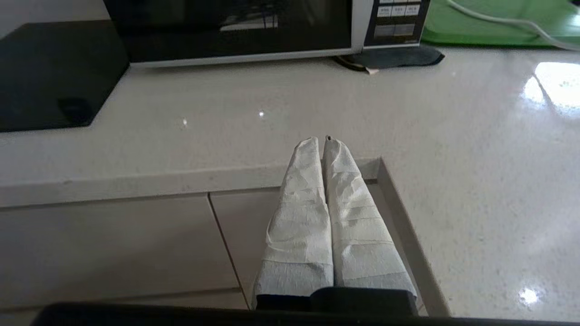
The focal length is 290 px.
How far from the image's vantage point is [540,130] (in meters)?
0.377

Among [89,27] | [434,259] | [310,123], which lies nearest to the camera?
[434,259]

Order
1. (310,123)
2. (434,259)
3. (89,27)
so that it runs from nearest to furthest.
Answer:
(434,259) < (310,123) < (89,27)

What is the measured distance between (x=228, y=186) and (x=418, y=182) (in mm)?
221

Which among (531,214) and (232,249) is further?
(232,249)

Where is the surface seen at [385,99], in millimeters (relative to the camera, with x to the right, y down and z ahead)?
(141, -97, 435)

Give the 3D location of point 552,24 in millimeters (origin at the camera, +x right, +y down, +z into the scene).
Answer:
(516, -275, 569)

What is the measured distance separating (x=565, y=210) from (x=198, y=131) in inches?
16.87

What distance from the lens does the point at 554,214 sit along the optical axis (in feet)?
0.960

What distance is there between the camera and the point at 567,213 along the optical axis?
0.293 metres

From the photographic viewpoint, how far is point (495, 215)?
29.3 cm

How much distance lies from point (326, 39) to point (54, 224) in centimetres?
46.8

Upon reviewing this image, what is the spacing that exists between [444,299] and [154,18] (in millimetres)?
491

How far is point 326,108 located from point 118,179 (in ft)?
0.933

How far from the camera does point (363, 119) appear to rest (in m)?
0.400

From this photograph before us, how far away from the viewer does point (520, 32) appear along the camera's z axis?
1.823 feet

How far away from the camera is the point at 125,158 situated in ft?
1.180

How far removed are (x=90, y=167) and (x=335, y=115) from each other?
1.043 feet

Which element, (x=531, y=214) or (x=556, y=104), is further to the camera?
(x=556, y=104)

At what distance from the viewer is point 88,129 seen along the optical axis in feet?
1.340

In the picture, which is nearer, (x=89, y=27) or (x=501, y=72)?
(x=501, y=72)

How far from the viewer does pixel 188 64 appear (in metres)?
0.466

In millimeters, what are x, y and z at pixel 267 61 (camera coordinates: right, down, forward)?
(-43, -188, 533)
